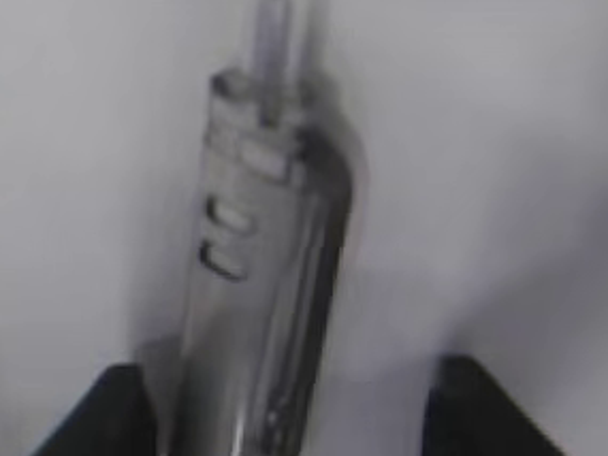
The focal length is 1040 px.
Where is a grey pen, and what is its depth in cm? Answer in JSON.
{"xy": [257, 261], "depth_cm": 10.3}
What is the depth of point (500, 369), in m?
0.116
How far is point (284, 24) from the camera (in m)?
0.105
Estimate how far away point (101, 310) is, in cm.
11.9
